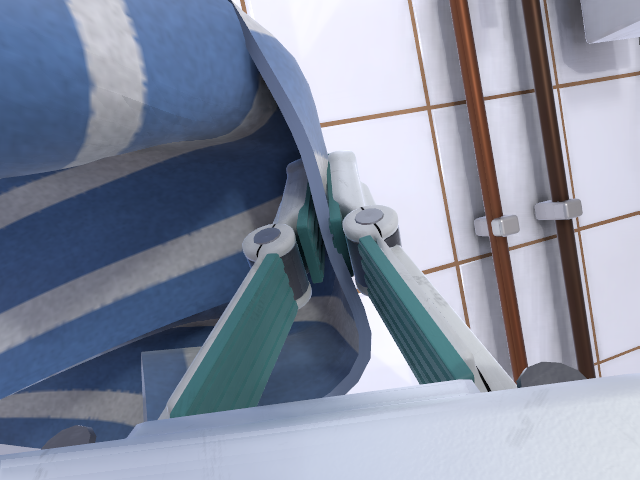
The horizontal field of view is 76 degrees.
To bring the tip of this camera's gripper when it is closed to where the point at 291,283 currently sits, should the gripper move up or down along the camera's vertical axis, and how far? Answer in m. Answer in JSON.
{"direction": "down", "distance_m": 0.032}

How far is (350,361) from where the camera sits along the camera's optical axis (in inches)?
5.41

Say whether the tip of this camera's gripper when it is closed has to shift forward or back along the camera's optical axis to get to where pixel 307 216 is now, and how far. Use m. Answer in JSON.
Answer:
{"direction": "back", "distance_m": 0.036}

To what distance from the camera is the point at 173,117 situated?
11.8cm

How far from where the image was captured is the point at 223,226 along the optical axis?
191 millimetres

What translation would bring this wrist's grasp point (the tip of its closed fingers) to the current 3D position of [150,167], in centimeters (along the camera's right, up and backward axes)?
(-7.8, 1.4, -1.1)

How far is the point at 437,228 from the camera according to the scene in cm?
39.8

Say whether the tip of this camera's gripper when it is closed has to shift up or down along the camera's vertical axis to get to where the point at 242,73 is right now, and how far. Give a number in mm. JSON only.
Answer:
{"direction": "up", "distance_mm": 37}

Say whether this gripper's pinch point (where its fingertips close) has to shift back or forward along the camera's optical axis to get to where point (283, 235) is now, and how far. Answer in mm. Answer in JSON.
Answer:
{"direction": "back", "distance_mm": 45}

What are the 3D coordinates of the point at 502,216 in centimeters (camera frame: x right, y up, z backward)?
(16.8, 2.2, -37.9)

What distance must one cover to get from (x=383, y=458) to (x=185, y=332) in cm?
17.8

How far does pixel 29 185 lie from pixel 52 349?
7.3cm

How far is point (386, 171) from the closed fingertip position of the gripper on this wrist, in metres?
0.223

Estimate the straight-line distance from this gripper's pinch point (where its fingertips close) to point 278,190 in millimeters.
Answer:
31

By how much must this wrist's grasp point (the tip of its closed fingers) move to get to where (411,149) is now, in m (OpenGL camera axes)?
(0.084, 0.067, -0.216)

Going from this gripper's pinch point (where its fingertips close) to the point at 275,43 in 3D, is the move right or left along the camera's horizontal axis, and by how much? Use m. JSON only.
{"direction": "left", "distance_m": 0.018}

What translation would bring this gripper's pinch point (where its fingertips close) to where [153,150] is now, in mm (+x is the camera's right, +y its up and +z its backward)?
(-73, 19, -2)

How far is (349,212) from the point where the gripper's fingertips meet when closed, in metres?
0.039

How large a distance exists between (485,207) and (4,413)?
0.378m

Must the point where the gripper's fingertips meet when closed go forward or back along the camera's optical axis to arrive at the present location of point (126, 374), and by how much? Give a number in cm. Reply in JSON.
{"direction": "forward", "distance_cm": 3.6}
